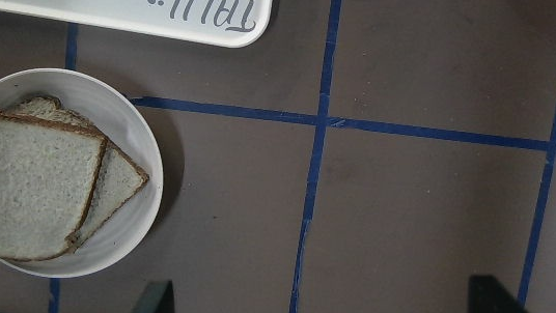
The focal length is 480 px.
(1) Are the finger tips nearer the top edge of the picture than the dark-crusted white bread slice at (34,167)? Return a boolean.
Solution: False.
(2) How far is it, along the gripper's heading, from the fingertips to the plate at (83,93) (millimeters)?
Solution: That'd be 299 mm.
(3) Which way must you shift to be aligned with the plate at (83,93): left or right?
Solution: From what I can see, left.
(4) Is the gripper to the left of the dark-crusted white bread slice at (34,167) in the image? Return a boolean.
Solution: False
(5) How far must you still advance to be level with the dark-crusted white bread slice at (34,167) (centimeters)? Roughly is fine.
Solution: Close to 28 cm.
